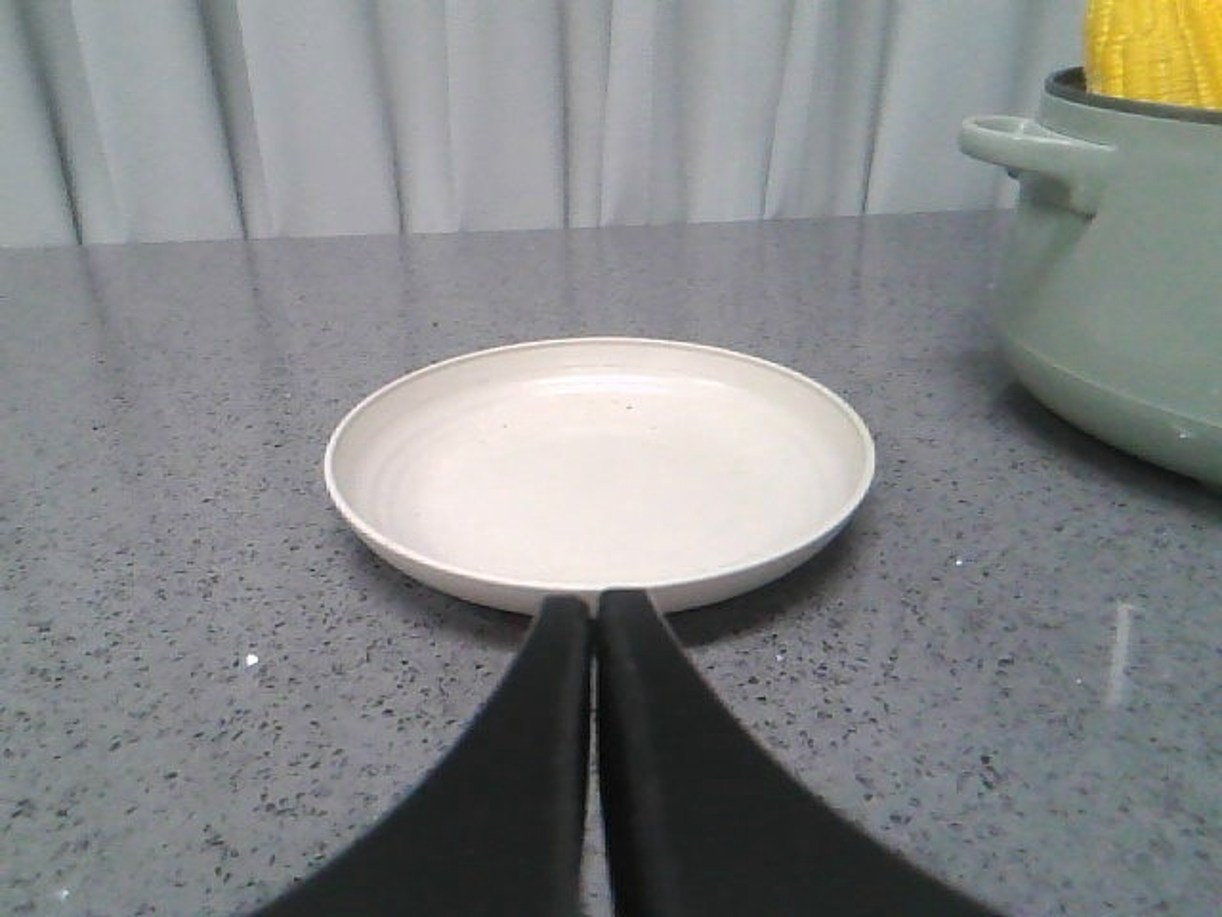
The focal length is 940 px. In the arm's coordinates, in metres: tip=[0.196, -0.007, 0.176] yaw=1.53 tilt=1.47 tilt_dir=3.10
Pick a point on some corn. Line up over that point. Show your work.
Corn: at (1152, 48)
Spot straight below the gripper: below the picture
Gap right in the picture ≈ 0.228 m
Gap up in the picture ≈ 0.300 m
Picture right, in the arm's axes = (cos(yaw), sin(yaw)) = (cos(1.53), sin(1.53)) = (0.041, 0.999)
Picture up, in the arm's axes = (-sin(yaw), cos(yaw)) = (-0.999, 0.041)
Move = gap right × picture right + gap up × picture up = 0.228 × (0.041, 0.999) + 0.300 × (-0.999, 0.041) = (-0.290, 0.240) m
New position = tip + move = (0.196, -0.007) + (-0.290, 0.240) = (-0.094, 0.233) m
Distance to move = √((-0.290)² + 0.240²) = 0.376 m
Lined up before moving (within 0.02 m)? 0.376 ≥ 0.02, so no
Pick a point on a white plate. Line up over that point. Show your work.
White plate: at (583, 467)
Spot straight below the gripper: below the picture
Gap right in the picture ≈ -0.002 m
Gap up in the picture ≈ 0.227 m
Picture right, in the arm's axes = (cos(yaw), sin(yaw)) = (cos(1.53), sin(1.53)) = (0.041, 0.999)
Picture up, in the arm's axes = (-sin(yaw), cos(yaw)) = (-0.999, 0.041)
Move = gap right × picture right + gap up × picture up = -0.002 × (0.041, 0.999) + 0.227 × (-0.999, 0.041) = (-0.227, 0.007) m
New position = tip + move = (0.196, -0.007) + (-0.227, 0.007) = (-0.031, 0.000) m
Distance to move = √((-0.227)² + 0.007²) = 0.227 m
Lined up before moving (within 0.02 m)? 0.227 ≥ 0.02, so no
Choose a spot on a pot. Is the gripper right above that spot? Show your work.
Pot: at (1110, 319)
Spot straight below the gripper: below the picture
Gap right in the picture ≈ 0.189 m
Gap up in the picture ≈ 0.222 m
Picture right, in the arm's axes = (cos(yaw), sin(yaw)) = (cos(1.53), sin(1.53)) = (0.041, 0.999)
Picture up, in the arm's axes = (-sin(yaw), cos(yaw)) = (-0.999, 0.041)
Move = gap right × picture right + gap up × picture up = 0.189 × (0.041, 0.999) + 0.222 × (-0.999, 0.041) = (-0.214, 0.198) m
New position = tip + move = (0.196, -0.007) + (-0.214, 0.198) = (-0.018, 0.191) m
Distance to move = √((-0.214)² + 0.198²) = 0.292 m
Lined up (within 0.02 m)? 0.292 ≥ 0.02, so no
